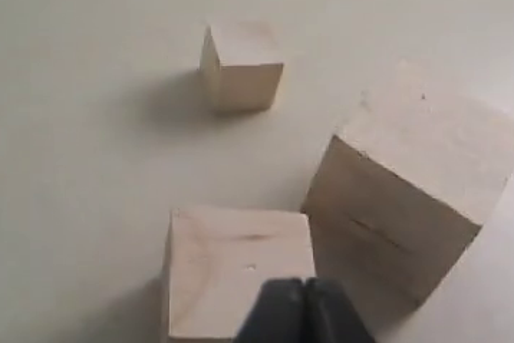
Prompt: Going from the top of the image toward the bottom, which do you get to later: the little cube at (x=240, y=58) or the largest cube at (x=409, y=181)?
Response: The largest cube

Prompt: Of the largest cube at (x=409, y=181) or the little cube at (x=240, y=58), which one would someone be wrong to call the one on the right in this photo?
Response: The little cube

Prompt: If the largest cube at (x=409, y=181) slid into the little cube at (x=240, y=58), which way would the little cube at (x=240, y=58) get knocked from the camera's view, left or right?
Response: Left

